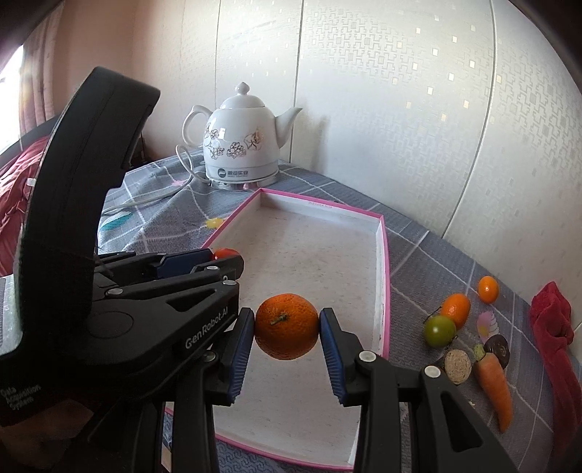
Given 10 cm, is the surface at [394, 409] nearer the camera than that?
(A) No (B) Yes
(B) Yes
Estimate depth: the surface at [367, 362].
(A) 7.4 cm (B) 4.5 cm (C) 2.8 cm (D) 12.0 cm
(A) 7.4 cm
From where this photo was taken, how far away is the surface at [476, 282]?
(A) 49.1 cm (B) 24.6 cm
(B) 24.6 cm
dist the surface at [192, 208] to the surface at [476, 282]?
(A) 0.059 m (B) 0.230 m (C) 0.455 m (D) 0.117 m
(C) 0.455 m
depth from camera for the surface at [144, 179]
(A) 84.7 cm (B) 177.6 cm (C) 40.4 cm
(C) 40.4 cm
